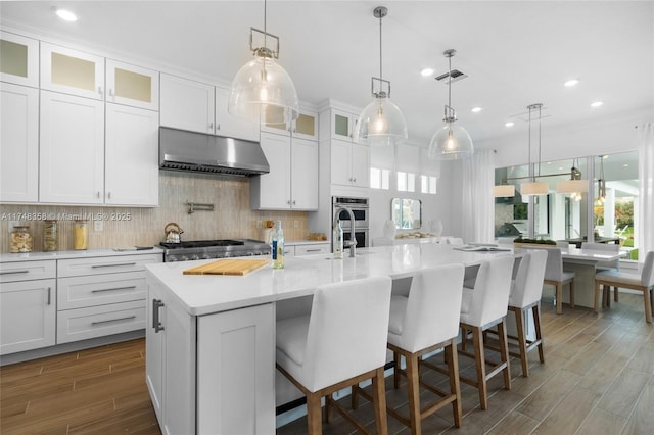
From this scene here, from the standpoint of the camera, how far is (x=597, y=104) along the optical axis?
469 centimetres

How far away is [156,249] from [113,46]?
78.7 inches

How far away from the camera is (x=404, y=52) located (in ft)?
10.5

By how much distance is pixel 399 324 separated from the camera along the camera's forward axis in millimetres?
1738

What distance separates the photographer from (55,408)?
2.05m

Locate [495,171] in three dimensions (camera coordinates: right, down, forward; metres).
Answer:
(3.60, -1.00, 6.96)

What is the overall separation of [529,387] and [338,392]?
136 centimetres

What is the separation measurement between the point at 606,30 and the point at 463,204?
4599 millimetres

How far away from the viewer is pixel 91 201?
312 centimetres

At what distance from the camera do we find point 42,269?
8.87 feet

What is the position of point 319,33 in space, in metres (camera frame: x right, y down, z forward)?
(-0.07, -1.63, 2.88)

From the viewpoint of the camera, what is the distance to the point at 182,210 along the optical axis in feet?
12.9

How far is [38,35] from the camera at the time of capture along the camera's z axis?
286 cm

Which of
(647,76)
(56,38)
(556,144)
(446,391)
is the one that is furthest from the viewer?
(556,144)

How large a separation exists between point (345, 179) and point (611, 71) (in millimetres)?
3297

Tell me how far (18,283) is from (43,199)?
75cm

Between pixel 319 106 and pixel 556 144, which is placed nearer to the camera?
pixel 319 106

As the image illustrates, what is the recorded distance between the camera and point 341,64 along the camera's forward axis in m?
3.48

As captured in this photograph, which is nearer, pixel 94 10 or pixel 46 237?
pixel 94 10

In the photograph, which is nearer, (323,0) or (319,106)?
(323,0)

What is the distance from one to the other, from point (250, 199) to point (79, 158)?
1918mm

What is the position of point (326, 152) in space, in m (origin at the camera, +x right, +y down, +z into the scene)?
(-0.01, -0.93, 4.66)

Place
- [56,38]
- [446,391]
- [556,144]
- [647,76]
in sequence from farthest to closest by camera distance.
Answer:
[556,144], [647,76], [56,38], [446,391]
